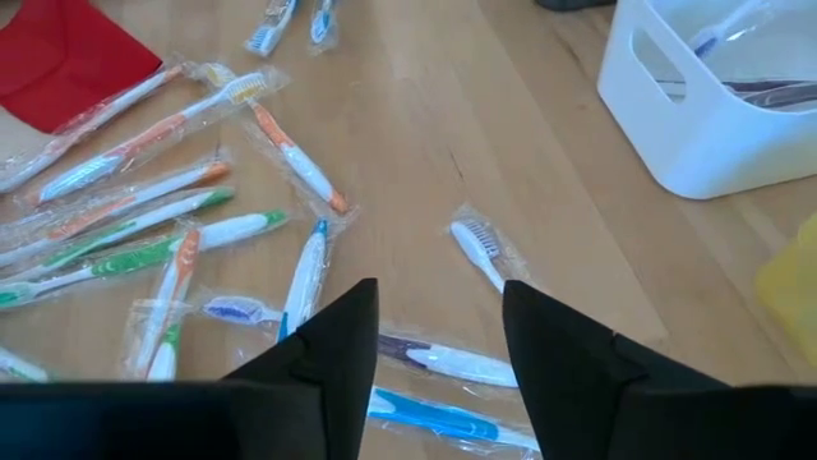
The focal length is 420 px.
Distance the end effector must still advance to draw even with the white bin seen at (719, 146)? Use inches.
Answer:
Estimated 5 inches.
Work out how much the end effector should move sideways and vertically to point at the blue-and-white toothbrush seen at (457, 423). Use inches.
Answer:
Slide 1 inch right and 4 inches down.
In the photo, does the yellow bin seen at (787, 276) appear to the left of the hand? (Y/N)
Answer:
N.
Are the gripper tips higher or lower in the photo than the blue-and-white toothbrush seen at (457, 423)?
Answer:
The gripper tips are higher in the photo.
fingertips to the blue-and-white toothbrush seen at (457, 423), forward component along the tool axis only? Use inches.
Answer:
The blue-and-white toothbrush seen at (457, 423) is 2 inches ahead.
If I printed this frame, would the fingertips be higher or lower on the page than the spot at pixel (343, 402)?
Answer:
The fingertips are higher in the frame.
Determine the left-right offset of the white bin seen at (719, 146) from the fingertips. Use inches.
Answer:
It's 6 inches right.
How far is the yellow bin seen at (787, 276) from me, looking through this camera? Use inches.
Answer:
It's about 8 inches away.
